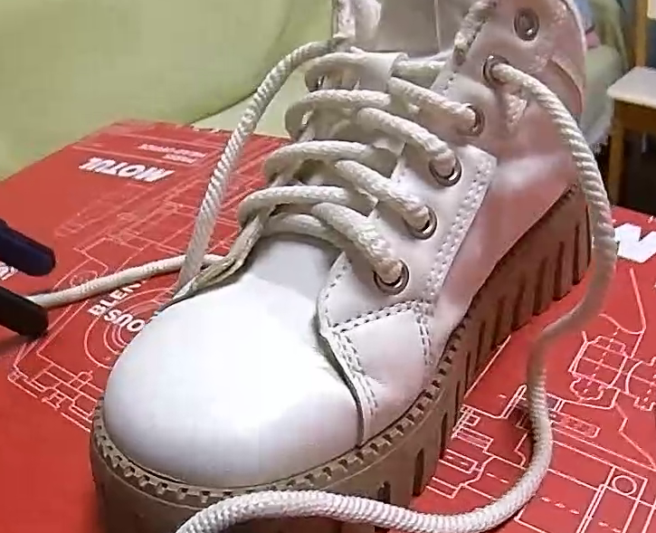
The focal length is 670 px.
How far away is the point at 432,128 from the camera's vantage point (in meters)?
0.182

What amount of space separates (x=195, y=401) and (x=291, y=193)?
6.4 cm

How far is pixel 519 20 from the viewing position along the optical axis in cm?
18.2

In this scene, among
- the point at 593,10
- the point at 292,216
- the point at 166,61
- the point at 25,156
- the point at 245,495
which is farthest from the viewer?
the point at 593,10

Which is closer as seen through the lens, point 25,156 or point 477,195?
point 477,195

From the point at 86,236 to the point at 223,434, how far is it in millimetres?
260

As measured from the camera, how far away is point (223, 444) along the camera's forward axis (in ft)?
0.491

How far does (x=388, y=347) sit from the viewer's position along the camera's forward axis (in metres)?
0.167

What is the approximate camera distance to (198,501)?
0.148 meters

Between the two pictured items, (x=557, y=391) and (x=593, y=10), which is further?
(x=593, y=10)

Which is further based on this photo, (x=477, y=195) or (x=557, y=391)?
(x=557, y=391)

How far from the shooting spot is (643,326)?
26.2cm

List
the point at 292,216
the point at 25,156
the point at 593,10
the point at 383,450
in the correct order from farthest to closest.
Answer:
the point at 593,10
the point at 25,156
the point at 292,216
the point at 383,450

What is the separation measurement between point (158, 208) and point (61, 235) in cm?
6.0

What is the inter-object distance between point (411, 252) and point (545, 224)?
7.3cm

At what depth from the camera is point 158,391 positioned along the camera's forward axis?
0.523ft

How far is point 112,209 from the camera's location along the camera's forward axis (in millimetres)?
404

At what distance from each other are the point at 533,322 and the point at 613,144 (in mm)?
1431

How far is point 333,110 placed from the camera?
19.4cm

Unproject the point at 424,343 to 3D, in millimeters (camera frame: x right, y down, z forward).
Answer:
(25, 19, 173)

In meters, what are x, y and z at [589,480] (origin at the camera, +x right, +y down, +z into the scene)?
(0.085, 0.064, 0.197)

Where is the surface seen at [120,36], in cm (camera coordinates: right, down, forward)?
(-37.2, -45.0, 119.5)

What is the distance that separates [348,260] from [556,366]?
0.375ft
